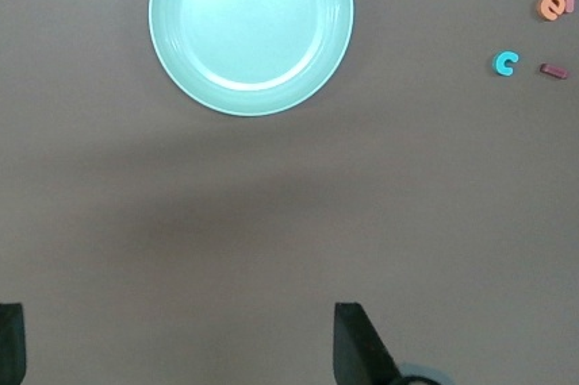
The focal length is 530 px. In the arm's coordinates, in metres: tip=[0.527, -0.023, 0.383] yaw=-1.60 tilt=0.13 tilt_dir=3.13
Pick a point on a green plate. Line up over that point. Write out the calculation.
Green plate: at (250, 12)
Spot straight below the gripper: (202, 100)
Error right in the picture: about 0.050 m
Error up in the picture: about 0.085 m
Picture right, in the arm's axes = (cos(yaw), sin(yaw)) = (cos(-1.60), sin(-1.60)) = (-0.029, -1.000)
Picture up, in the arm's axes = (-sin(yaw), cos(yaw)) = (1.000, -0.029)
Move = error right * picture right + error up * picture up = 0.050 * (-0.029, -1.000) + 0.085 * (1.000, -0.029) = (0.084, -0.052) m
Goal = tip + move = (0.527, -0.023) + (0.084, -0.052) = (0.611, -0.075) m
Length of the move = sqrt(0.084^2 + (-0.052)^2) = 0.099 m
Already lined up (within 0.02 m)? 0.099 >= 0.02, so no
